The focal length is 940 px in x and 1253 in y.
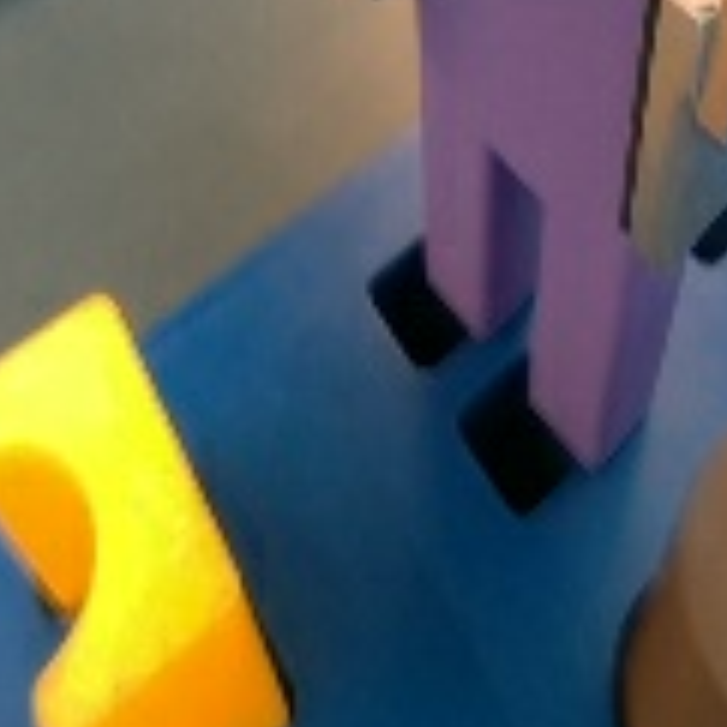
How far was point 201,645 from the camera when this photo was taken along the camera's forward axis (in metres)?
0.139

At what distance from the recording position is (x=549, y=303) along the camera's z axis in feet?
0.556

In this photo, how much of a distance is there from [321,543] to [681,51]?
4.41 inches

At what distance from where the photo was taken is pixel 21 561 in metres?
0.198

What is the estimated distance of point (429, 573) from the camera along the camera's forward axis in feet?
0.621

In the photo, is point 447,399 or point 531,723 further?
point 447,399

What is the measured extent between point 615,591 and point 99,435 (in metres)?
0.099

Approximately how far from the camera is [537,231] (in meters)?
0.194

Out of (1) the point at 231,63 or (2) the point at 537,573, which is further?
(1) the point at 231,63

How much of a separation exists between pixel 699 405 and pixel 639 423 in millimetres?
14

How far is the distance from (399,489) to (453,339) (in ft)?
0.169

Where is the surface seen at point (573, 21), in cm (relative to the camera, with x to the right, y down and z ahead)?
(2.9, -3.6, 12.6)

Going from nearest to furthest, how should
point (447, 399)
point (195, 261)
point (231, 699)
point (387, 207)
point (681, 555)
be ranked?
point (681, 555) → point (231, 699) → point (447, 399) → point (387, 207) → point (195, 261)

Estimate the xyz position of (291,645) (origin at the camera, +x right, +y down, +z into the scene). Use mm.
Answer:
(-13, 40, 186)

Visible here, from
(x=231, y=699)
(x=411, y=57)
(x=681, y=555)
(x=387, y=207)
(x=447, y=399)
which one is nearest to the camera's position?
(x=681, y=555)

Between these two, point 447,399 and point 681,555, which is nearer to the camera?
point 681,555

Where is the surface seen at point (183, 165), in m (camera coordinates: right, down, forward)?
(-0.055, -0.046, 0.296)

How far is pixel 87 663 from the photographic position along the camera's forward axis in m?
0.136

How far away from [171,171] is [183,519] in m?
0.169

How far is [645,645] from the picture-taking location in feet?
0.516

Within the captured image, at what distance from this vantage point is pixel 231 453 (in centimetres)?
20.3

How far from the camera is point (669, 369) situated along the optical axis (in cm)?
20.1

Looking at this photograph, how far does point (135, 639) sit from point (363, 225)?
0.105 m
